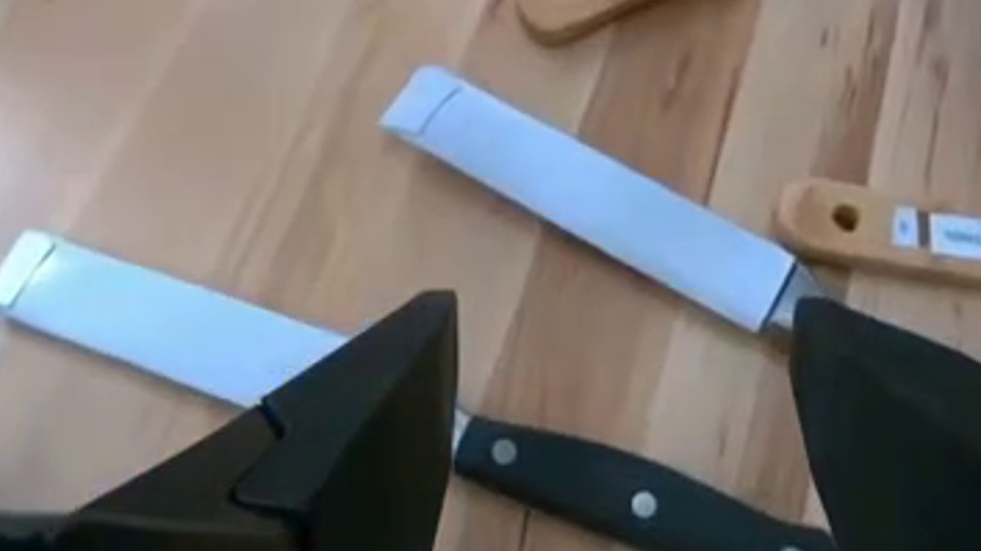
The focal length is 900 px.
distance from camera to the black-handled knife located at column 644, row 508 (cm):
21.8
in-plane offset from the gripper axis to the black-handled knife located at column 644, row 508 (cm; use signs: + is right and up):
1.3, -9.0
